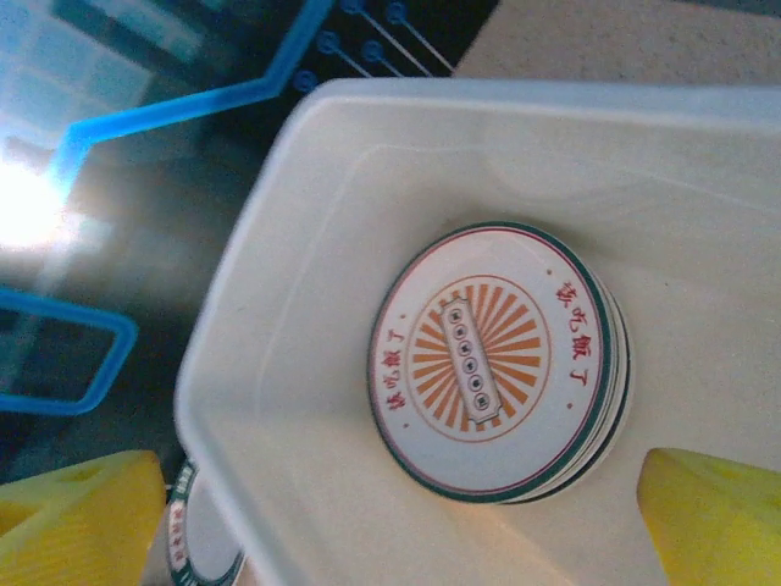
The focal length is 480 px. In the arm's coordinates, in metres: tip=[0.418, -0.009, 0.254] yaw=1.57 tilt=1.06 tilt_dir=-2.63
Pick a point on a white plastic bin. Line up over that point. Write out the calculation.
White plastic bin: at (262, 366)
Spot straight below the gripper: (668, 487)
Gap right in the image: about -0.213 m
Gap up in the image: about 0.080 m
Image right, in the arm's axes = (cos(yaw), sin(yaw)) = (cos(1.57), sin(1.57)) = (0.001, 1.000)
Image up, in the arm's axes = (-sin(yaw), cos(yaw)) = (-1.000, 0.001)
Move = gap right * image right + gap up * image up = -0.213 * (0.001, 1.000) + 0.080 * (-1.000, 0.001) = (-0.080, -0.213) m
Goal = tip + move = (0.418, -0.009) + (-0.080, -0.213) = (0.338, -0.222) m
Distance to move = sqrt((-0.080)^2 + (-0.213)^2) = 0.228 m
Lined up to begin with (within 0.02 m)? 0.228 >= 0.02, so no
